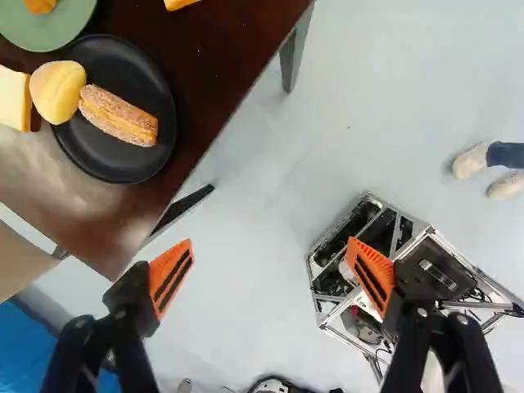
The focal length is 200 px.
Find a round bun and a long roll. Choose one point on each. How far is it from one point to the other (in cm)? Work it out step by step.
Round bun: pixel (56, 92), depth ≈ 31.2 cm
Long roll: pixel (119, 116), depth ≈ 31.9 cm
Offset across the image ≈ 11.6 cm
Depth offset = 31.9 − 31.2 = 0.7 cm
Total distance = √(offset across the image² + depth offset²) = √(11.6² + 0.7²) = 11.6 cm
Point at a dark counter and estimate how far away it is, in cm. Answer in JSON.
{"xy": [216, 49], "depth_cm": 33.2}
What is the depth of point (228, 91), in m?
0.352
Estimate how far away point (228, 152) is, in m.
1.109
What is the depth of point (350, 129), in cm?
105.5
